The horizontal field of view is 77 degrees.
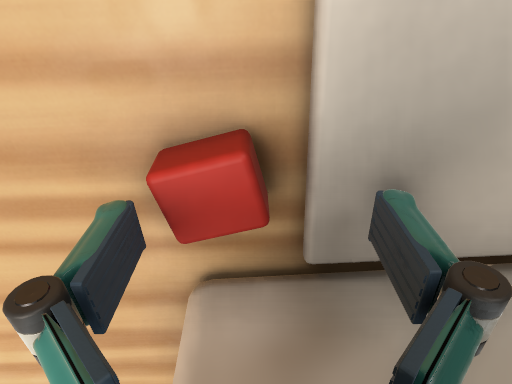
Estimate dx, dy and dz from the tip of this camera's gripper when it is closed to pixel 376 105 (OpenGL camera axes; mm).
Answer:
(49, 46, 4)

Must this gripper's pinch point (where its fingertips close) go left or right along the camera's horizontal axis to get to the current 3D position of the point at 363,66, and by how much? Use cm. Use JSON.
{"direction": "right", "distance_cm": 4.1}

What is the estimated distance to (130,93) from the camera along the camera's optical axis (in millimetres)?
139

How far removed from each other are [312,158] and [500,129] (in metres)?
0.080

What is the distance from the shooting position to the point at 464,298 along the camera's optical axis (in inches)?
3.34

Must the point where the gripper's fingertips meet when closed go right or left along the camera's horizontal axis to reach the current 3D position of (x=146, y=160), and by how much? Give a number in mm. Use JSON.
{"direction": "left", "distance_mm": 53}

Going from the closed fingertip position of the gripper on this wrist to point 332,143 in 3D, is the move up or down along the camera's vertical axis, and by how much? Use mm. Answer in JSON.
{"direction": "up", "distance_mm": 32}

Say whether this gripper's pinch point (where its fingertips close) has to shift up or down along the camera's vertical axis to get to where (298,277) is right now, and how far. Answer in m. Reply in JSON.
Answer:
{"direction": "down", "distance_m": 0.039}

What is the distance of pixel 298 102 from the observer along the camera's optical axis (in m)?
0.143

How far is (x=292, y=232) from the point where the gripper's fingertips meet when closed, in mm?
53

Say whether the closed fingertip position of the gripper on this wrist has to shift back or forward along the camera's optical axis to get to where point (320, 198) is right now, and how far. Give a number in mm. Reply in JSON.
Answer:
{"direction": "forward", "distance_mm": 20}

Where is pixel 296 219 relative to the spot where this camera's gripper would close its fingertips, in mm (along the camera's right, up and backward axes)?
(23, -4, -43)

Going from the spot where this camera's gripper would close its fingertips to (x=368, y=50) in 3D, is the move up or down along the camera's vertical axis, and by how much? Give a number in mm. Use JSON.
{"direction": "up", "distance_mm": 63}

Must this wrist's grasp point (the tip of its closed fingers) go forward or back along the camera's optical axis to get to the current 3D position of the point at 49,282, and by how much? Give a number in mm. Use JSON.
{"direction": "back", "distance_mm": 43}

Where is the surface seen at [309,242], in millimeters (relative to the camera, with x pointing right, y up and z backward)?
(29, -27, -173)

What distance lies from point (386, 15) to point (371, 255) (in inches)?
4.63

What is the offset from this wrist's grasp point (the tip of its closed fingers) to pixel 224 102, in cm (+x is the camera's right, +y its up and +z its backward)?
(-1.3, 5.0, -0.6)

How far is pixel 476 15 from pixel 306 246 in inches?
4.80

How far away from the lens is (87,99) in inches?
5.51

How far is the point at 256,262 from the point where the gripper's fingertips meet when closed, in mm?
68
